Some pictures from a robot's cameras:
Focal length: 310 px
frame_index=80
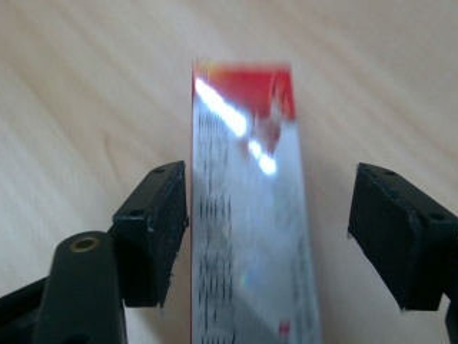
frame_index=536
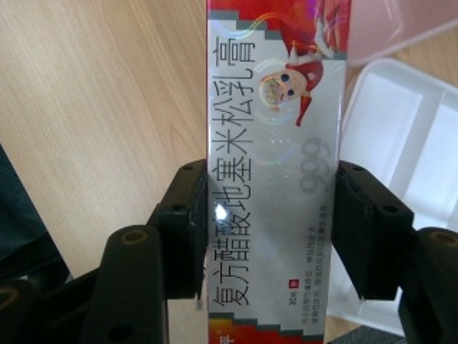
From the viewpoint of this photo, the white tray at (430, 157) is 29 cm away.
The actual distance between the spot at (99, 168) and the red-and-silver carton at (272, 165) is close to 21 cm.
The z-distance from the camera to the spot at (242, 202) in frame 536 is 9 cm.
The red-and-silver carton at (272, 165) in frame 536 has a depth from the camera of 9 cm.
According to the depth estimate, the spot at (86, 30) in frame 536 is 25 cm from the camera.
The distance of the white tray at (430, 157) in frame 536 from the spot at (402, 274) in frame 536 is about 27 cm.
